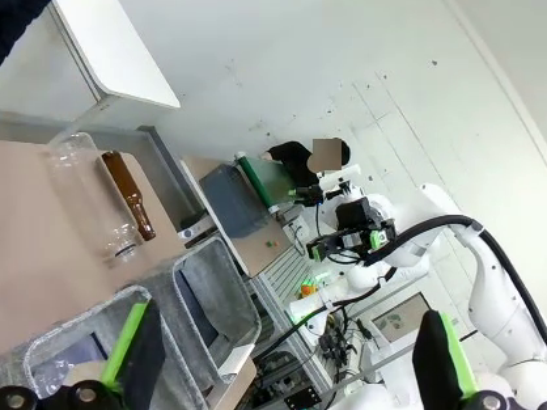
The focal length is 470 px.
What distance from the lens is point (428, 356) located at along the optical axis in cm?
12.5

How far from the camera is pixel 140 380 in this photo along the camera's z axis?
0.112m

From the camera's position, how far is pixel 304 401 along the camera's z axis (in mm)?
1271

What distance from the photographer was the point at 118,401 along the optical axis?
0.302 feet
